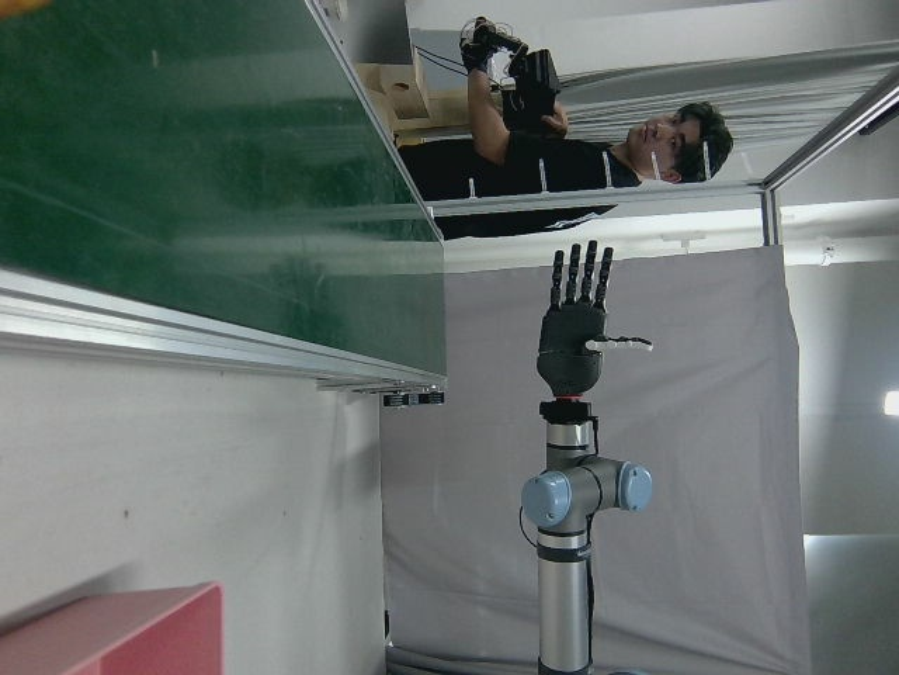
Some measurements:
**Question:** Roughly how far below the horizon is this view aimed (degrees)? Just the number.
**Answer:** 7

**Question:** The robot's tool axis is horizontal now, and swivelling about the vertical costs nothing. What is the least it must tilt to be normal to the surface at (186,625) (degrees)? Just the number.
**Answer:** 1

